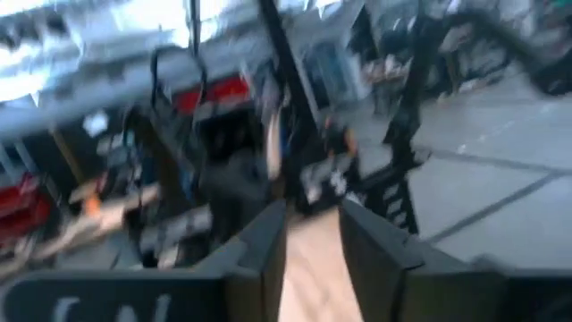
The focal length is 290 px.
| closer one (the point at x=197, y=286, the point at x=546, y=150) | the point at x=197, y=286 |
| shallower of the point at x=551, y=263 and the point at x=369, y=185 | the point at x=369, y=185 |
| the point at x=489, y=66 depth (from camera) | 17.6 feet |
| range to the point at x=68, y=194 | 13.5 feet |
